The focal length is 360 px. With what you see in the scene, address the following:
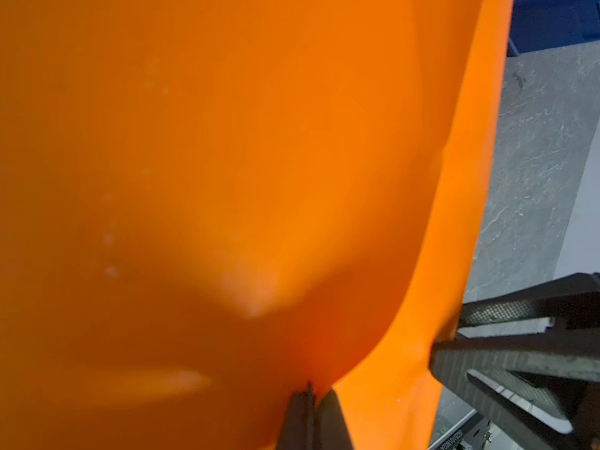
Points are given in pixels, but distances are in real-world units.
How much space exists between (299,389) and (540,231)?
45.2cm

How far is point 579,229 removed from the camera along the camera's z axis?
1.688 ft

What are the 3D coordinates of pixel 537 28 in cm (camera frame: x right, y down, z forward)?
(15.7, -12.2, 23.1)

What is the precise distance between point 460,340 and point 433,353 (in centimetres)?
1.3

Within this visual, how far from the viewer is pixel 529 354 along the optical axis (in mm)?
140

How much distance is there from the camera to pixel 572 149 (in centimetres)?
43.7

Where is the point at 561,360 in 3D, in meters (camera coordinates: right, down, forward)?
(0.096, 0.046, 0.134)

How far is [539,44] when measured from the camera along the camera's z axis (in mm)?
245

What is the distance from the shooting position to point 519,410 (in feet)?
0.501

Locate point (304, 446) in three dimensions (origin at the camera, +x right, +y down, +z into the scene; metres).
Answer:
(0.001, 0.041, 0.074)

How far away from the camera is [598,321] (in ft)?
0.537

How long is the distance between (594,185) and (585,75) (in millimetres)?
163

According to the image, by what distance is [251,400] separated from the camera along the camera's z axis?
0.291 feet

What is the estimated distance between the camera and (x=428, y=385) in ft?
0.531

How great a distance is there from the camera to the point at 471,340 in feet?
0.502
